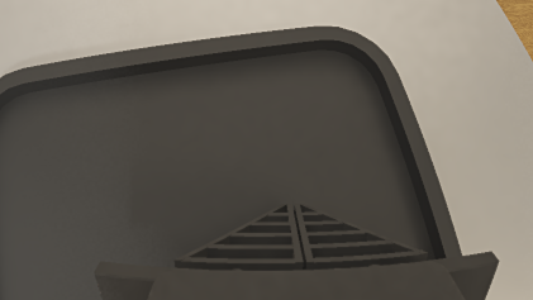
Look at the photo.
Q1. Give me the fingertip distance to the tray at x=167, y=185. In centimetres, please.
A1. around 4.8cm

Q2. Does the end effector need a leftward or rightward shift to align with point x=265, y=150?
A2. left

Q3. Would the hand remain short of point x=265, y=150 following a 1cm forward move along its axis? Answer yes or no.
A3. yes

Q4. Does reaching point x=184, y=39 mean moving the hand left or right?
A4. left

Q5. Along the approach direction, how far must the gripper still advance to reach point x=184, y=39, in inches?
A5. around 2.2in

